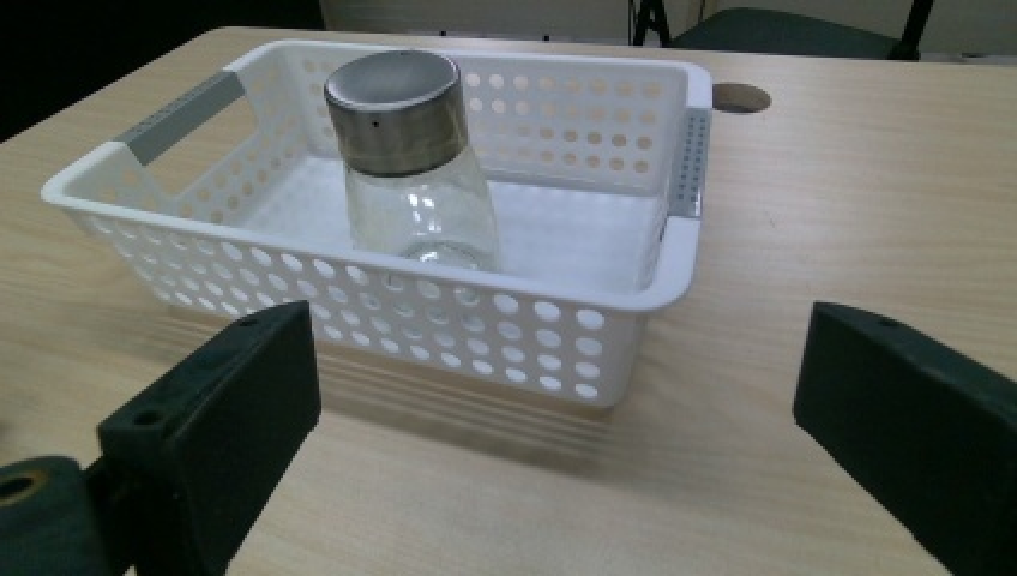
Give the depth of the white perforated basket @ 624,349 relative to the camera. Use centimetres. 17.3 centimetres
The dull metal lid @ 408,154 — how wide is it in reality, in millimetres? 46 millimetres
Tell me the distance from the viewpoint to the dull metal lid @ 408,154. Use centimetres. 18.8 centimetres
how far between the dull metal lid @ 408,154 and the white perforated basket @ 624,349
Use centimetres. 10.2 centimetres
